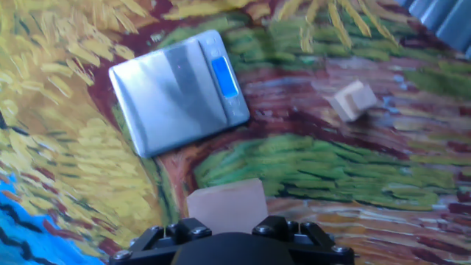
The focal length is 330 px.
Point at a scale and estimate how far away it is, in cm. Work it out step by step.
Pixel: (175, 85)
Opposite edges: (124, 114), (234, 73)
Span in the image = sqrt((234 - 124)^2 + (114 - 73)^2) = 117 px
Actual span: about 12.6 cm
Depth = focal length * actual span / span in the image = 330 * 12.6 / 117 = 35.5 cm
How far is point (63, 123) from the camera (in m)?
0.370
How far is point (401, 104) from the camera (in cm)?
35.8
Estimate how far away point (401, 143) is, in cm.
35.5
